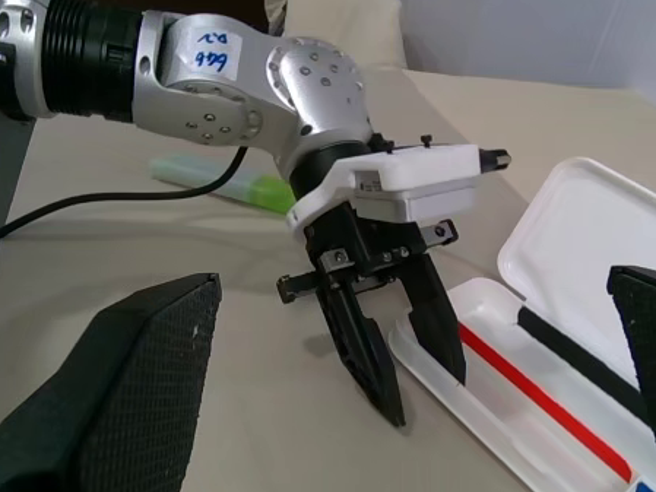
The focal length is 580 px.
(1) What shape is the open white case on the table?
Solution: It is a rectangle with rounded corners.
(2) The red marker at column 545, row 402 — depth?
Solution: ~29.8 centimeters
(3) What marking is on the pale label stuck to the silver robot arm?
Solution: The label has blue handwritten characters on it, which appear upside down.
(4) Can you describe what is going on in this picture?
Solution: A silver and black robot arm with a black two-fingered gripper reaches down over a beige surface, beside an open white case with red and black strips inside. A light green object lies behind the arm, and a black cable runs off to the left. Dark gripper fingers belonging to the camera's own hand show at the left and right edges.
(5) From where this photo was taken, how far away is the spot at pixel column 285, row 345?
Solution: ~30.8 centimeters
